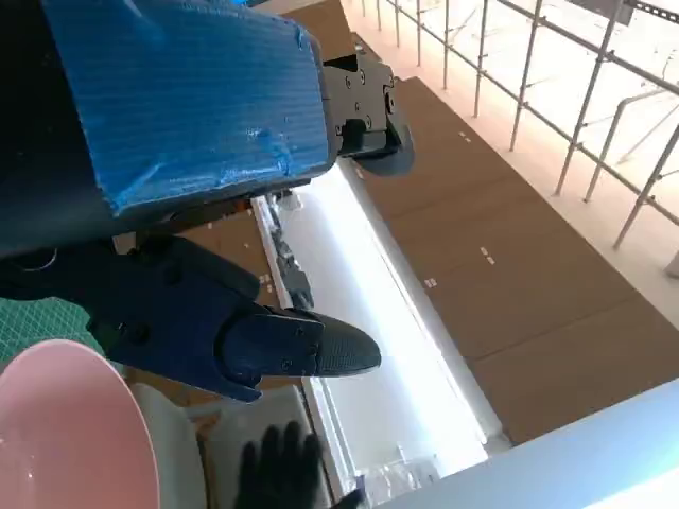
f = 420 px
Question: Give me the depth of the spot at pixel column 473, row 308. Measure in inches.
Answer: 84.3in.

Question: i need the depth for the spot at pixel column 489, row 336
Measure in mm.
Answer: 2031mm.

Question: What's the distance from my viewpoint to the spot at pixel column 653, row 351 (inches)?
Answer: 72.4in.

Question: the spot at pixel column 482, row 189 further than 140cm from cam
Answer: Yes.

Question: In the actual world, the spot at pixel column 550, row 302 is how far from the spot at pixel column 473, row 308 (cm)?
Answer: 37.0cm.

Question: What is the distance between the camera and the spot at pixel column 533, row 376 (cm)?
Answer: 186.7cm.

